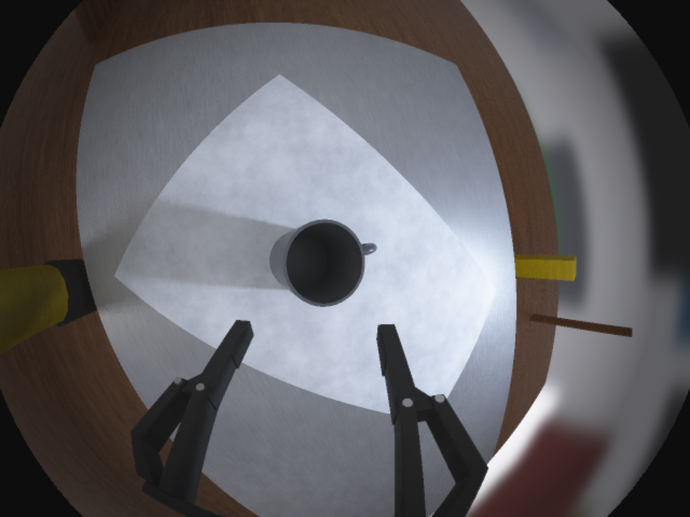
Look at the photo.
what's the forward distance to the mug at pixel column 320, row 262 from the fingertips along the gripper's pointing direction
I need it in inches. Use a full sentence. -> Along where the gripper points, the separation between its tips and the mug at pixel column 320, row 262 is 6.3in.
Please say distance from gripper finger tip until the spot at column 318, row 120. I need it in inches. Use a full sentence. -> The separation between the fingertips and the spot at column 318, row 120 measures 11.7in.
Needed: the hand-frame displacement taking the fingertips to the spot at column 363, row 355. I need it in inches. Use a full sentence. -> Seen from the gripper's frame, the fingertips reach the spot at column 363, row 355 by moving 2.0in to the right, 6.7in down and 5.4in forward.
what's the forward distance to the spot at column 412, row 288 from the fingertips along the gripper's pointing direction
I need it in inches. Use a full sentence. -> The along-axis distance from the fingertips to the spot at column 412, row 288 works out to 8.4in.
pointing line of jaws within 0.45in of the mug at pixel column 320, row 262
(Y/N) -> N
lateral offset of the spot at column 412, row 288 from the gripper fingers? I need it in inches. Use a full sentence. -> To line the gripper up with the spot at column 412, row 288, it needs to move 5.3in to the right.
